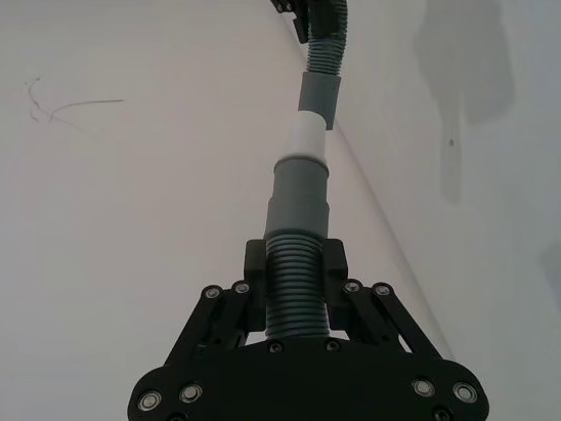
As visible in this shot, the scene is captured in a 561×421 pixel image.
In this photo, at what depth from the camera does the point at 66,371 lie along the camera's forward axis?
0.456 meters

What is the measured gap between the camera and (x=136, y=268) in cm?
51.0

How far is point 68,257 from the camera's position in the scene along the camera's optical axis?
0.511m

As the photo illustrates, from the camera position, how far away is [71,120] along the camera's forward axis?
0.600m

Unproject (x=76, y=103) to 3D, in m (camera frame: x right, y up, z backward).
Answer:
(-0.312, 0.163, -0.613)

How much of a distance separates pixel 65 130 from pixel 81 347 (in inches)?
12.44

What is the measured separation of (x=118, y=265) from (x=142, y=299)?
5.6 cm

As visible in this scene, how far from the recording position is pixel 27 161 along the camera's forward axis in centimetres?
56.6

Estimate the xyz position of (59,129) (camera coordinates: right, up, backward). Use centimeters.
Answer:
(-32.6, 11.9, -59.1)

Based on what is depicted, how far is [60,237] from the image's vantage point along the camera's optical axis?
523mm

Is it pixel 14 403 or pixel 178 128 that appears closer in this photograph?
pixel 14 403

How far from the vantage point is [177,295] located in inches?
19.54

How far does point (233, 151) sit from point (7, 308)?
1.151ft

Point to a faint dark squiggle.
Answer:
[58,109]

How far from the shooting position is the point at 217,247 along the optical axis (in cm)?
52.4

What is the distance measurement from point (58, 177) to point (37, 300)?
0.171 meters
